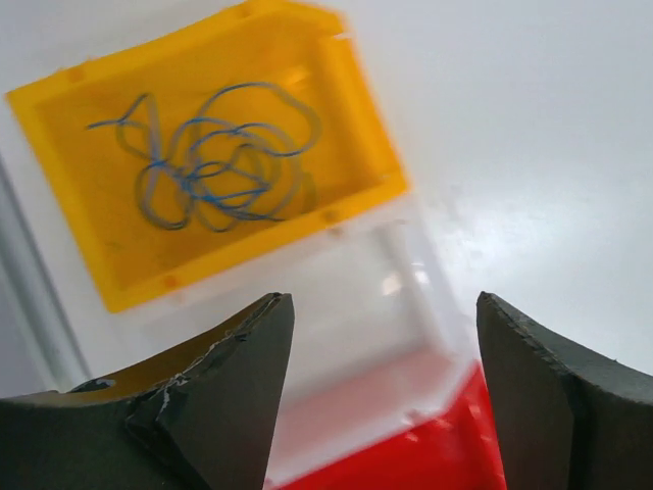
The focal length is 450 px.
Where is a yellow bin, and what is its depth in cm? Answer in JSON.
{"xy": [272, 41], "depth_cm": 26.0}
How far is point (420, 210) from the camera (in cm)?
32.6
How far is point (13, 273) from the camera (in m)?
0.326
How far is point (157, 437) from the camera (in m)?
0.064
